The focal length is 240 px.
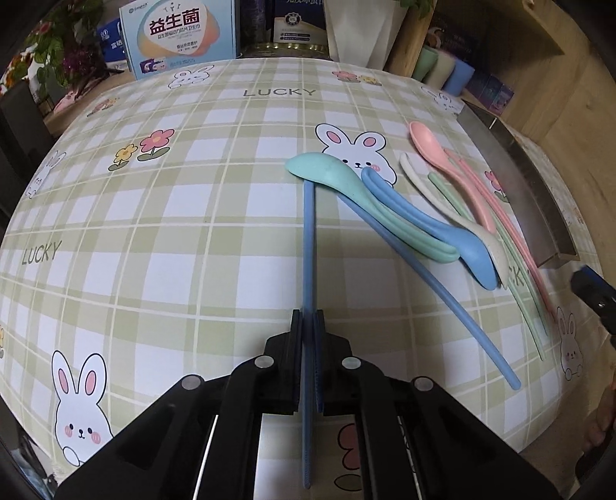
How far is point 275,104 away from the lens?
0.232 m

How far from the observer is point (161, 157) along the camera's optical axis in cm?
18.1

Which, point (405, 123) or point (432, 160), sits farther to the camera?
point (405, 123)

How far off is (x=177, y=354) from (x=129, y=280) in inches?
2.47

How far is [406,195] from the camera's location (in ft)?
0.605

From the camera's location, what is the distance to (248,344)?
123mm

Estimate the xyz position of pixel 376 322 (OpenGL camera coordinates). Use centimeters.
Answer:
(4.2, -4.0, -13.5)

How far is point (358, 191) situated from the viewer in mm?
166

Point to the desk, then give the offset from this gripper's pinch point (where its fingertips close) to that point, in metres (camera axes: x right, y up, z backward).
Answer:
(154, 239), offset (-0.108, 0.047, -0.014)

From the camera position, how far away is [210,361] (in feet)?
0.378

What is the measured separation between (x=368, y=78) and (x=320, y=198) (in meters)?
0.306

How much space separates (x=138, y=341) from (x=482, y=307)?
0.245m

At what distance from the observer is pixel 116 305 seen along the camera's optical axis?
4.70 inches

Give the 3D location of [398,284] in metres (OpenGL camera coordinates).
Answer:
(0.061, -0.019, -0.148)

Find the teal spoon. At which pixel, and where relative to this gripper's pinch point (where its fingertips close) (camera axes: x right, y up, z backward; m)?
(320,171), offset (0.010, 0.097, -0.037)

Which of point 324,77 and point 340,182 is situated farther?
point 324,77

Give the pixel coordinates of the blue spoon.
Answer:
(443,235)

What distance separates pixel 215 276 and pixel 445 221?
0.184 m

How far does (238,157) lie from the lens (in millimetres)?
185

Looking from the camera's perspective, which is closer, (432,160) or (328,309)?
(328,309)
